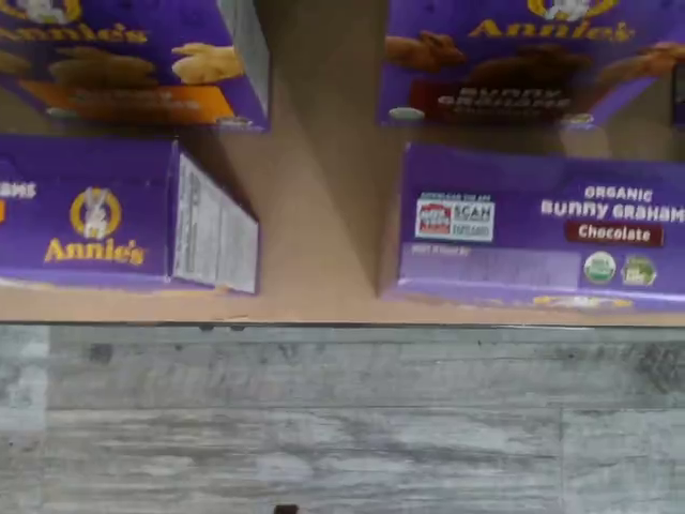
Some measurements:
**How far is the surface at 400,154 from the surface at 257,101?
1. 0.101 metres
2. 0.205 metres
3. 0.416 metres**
1

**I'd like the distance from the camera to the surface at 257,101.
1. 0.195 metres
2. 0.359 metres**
2

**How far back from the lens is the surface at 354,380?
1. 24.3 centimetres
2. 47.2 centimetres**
2

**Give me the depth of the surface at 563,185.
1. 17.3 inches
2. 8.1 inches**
2

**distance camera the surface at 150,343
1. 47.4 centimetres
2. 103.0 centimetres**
1

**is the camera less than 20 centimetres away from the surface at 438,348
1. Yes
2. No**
2

